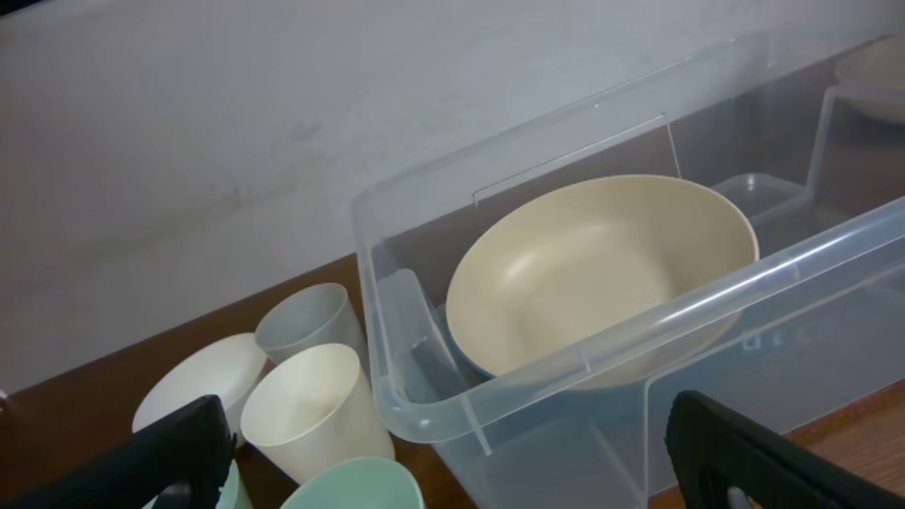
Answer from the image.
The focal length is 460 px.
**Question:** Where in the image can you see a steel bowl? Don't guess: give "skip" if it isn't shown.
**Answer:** skip

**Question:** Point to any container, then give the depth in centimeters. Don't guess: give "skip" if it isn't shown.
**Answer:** x=594, y=369, 15 cm

